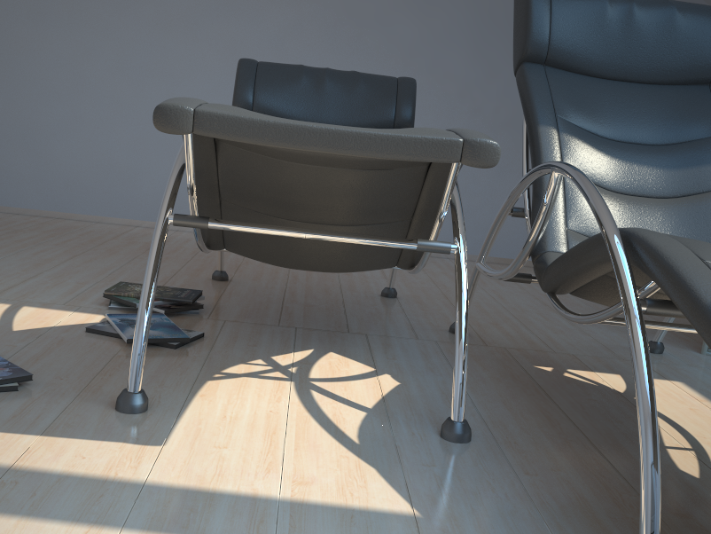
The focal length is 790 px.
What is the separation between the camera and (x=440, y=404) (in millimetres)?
2095

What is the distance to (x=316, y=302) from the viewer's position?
3.24 meters

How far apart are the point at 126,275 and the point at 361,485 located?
6.96ft

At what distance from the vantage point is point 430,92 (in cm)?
494

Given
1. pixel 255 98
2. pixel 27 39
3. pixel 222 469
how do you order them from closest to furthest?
pixel 222 469 → pixel 255 98 → pixel 27 39

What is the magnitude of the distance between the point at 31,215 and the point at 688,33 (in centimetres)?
392

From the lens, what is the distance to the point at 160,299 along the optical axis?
2.75 meters

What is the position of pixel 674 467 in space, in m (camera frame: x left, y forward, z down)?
(-0.74, 1.83, 0.47)

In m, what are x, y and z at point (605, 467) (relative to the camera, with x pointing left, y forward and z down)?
(-0.57, 1.78, 0.45)

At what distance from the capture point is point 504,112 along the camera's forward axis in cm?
499

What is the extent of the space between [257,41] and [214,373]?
3.18 meters

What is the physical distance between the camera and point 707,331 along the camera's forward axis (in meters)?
1.28

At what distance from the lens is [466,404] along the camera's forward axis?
6.96ft

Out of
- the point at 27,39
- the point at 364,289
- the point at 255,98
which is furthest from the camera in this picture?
the point at 27,39

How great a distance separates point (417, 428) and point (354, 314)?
123 cm

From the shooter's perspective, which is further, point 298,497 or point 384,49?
point 384,49

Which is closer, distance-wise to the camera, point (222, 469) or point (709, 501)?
point (222, 469)

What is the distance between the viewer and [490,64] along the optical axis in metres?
4.94

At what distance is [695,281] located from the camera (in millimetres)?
1361

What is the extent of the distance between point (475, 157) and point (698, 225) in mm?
1212

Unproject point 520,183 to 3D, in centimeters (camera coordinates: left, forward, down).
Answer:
(-47, 226, -24)

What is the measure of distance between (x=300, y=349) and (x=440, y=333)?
0.65 m
